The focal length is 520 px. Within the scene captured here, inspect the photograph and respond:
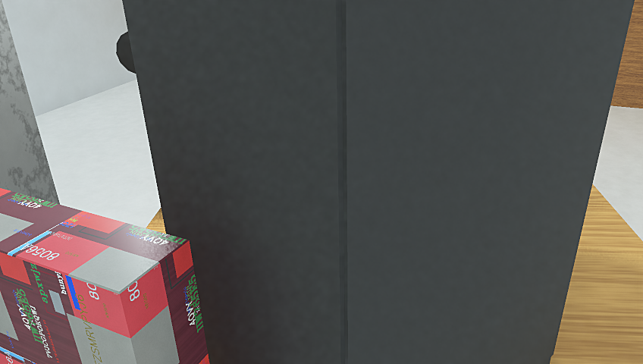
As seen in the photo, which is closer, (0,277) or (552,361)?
(0,277)

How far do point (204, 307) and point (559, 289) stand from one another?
344 mm

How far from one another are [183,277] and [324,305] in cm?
8.4

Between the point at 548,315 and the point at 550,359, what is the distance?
0.264ft

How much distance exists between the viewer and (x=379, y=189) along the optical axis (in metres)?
0.277

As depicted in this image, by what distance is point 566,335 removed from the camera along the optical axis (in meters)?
0.607

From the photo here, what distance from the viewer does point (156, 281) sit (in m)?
0.279

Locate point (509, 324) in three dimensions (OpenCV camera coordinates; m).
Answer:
(0.166, 0.125, 0.456)

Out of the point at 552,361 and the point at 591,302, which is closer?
the point at 552,361

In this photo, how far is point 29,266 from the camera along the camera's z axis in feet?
0.932

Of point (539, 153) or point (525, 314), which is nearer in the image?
point (539, 153)

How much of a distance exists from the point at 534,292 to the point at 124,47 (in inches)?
27.50

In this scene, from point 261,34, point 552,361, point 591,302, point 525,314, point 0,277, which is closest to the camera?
point 261,34

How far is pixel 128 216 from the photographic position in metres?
2.188

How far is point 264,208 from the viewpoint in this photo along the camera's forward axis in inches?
12.95

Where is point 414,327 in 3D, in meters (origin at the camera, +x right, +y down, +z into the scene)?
(0.063, 0.099, 0.350)

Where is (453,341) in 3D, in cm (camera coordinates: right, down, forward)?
(10.1, 12.2, 39.6)

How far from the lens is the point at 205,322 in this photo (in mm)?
494

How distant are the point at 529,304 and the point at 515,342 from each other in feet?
0.130

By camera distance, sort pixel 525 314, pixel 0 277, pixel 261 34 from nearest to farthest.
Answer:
pixel 261 34 → pixel 0 277 → pixel 525 314

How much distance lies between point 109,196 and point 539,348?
218.9 centimetres

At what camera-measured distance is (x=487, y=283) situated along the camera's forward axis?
0.400 metres

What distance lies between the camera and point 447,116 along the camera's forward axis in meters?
0.295
